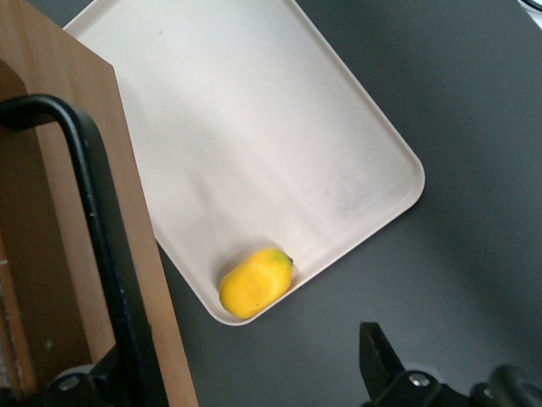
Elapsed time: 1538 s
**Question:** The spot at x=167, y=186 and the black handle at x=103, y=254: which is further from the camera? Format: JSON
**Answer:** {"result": "spot at x=167, y=186"}

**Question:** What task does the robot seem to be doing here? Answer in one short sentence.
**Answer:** It seems to be handling a wooden drawer or box with a black handle, near a tray holding a yellow object.

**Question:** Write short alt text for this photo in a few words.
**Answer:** Yellow fruit-like object on a white tray

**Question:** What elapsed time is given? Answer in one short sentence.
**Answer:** The elapsed time given is 1538 s.

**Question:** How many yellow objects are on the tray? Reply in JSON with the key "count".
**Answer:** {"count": 1}

